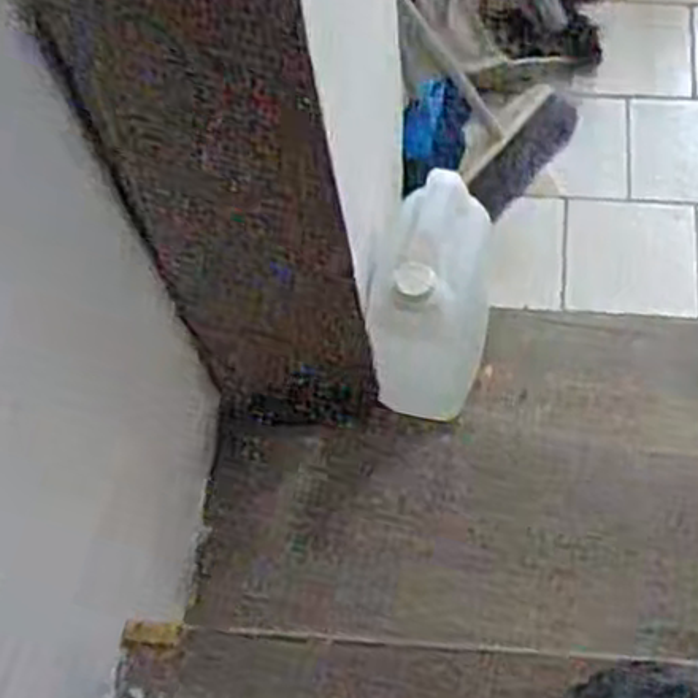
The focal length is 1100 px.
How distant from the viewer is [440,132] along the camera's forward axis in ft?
5.259

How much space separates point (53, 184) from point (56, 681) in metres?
0.384

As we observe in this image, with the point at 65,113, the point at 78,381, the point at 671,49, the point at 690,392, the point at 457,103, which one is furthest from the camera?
the point at 671,49

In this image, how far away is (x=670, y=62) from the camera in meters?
1.791

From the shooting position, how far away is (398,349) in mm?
1174

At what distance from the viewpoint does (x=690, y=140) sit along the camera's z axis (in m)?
1.714

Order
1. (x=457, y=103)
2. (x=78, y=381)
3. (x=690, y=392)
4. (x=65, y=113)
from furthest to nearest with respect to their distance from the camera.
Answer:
(x=457, y=103)
(x=690, y=392)
(x=78, y=381)
(x=65, y=113)

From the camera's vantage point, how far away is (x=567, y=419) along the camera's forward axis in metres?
1.365

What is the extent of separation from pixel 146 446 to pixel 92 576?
0.112m

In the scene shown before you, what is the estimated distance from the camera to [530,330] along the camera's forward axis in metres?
1.363

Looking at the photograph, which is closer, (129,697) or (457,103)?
(129,697)

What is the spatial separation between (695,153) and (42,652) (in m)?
1.272

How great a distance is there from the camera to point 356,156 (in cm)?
145.7

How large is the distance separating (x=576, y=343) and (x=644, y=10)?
776mm

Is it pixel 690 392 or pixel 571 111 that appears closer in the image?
pixel 690 392

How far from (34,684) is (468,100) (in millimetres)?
1086

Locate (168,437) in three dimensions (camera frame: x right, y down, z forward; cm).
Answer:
(-15.5, 7.5, 97.0)

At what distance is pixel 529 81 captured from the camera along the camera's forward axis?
1.747 m

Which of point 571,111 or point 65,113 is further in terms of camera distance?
point 571,111

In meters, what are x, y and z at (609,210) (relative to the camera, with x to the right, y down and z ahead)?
(0.401, -0.213, 1.671)

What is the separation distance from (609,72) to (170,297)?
1107mm

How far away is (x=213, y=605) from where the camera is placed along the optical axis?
105.6 cm

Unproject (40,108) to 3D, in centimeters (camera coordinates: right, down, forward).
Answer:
(-20.4, -15.9, 74.0)
